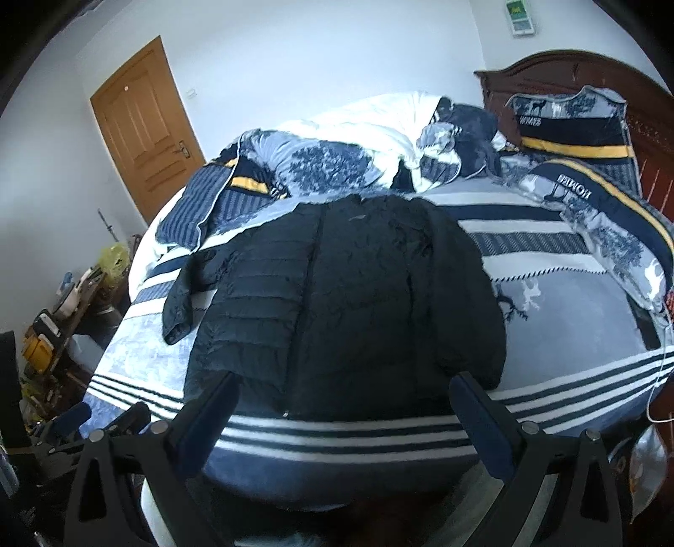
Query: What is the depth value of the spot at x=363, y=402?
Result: ~34.3 centimetres
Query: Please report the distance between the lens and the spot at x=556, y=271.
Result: ~42.2 centimetres
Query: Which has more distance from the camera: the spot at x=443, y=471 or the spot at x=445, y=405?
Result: the spot at x=445, y=405
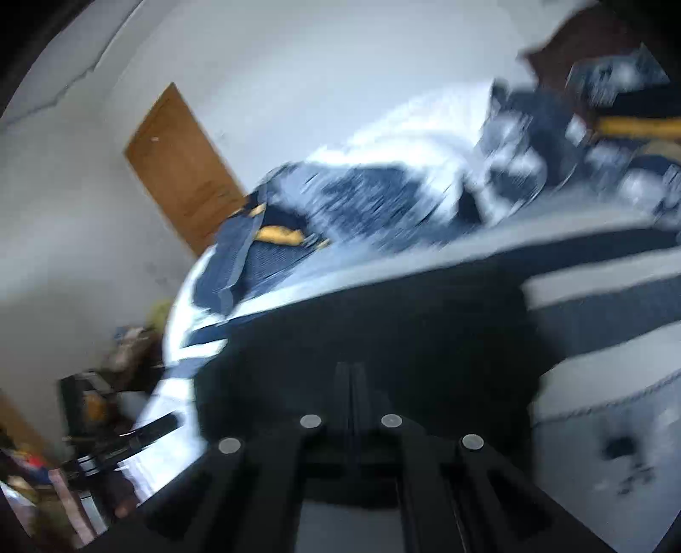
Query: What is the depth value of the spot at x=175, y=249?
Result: ~221.3 centimetres
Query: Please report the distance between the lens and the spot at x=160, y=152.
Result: ~162.7 centimetres
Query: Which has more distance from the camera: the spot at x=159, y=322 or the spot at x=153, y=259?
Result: the spot at x=153, y=259
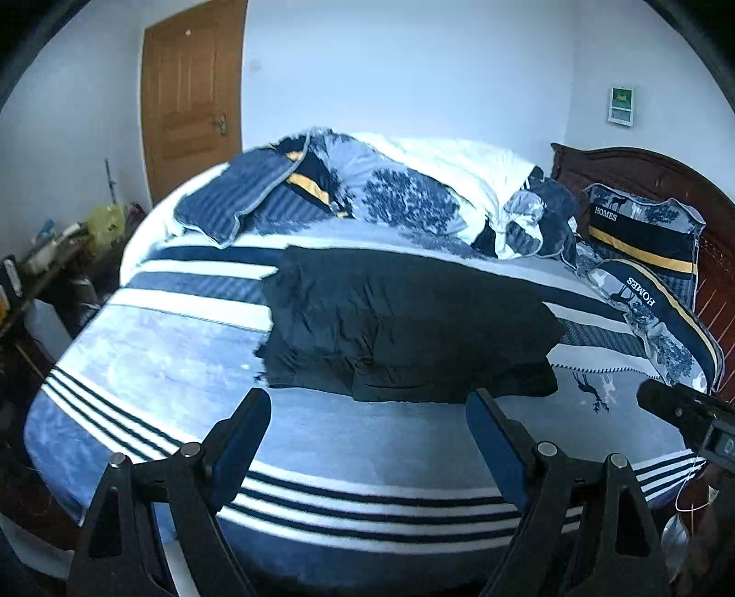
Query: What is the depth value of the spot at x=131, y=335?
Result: ~44.7 centimetres
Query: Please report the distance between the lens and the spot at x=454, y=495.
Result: ~29.1 centimetres
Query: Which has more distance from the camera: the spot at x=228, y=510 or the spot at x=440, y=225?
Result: the spot at x=440, y=225
